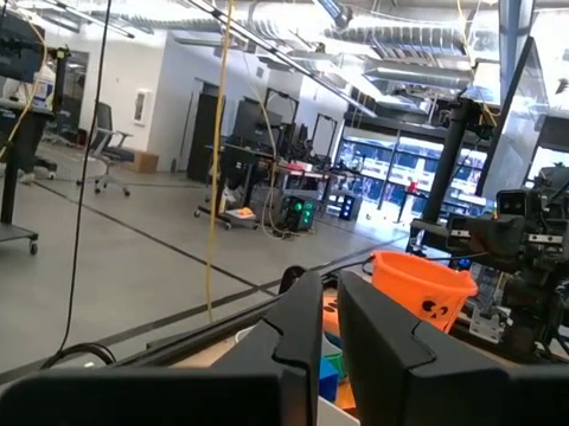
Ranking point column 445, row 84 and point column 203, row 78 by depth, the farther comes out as point column 203, row 78.
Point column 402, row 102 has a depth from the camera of 4.87 metres.
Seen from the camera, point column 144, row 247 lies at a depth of 2.96 metres.
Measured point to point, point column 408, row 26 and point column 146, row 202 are 3.21 metres apart.
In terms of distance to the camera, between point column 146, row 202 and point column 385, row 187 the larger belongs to point column 385, row 187.
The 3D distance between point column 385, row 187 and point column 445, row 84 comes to 1.39 metres.
